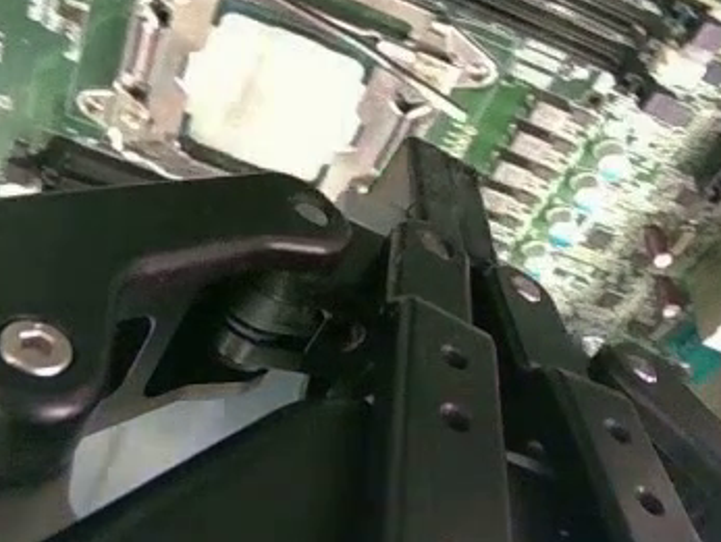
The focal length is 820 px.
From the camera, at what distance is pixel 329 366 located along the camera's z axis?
111 mm

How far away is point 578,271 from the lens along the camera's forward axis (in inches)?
10.35

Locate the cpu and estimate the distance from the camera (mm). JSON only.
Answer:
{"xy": [273, 96], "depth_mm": 221}

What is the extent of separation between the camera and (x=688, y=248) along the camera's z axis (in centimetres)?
25.1

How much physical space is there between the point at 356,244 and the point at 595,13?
0.383ft

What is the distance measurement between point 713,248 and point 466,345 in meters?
0.18

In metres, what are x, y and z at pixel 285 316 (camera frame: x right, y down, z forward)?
(-0.010, 0.006, 0.108)

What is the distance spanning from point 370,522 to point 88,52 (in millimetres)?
194

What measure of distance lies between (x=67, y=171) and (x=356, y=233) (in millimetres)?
160

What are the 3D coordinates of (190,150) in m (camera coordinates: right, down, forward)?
(-0.049, -0.035, 0.238)

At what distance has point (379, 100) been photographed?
22.1cm

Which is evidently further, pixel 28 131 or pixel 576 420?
pixel 28 131

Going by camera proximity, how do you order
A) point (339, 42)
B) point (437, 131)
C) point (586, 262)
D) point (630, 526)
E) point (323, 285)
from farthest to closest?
point (586, 262) > point (437, 131) > point (339, 42) > point (323, 285) > point (630, 526)

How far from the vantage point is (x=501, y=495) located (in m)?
0.07

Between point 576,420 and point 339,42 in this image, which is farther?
point 339,42

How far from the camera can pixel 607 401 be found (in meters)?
0.10

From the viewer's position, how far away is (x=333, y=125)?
0.23 metres

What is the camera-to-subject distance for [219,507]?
0.07 meters
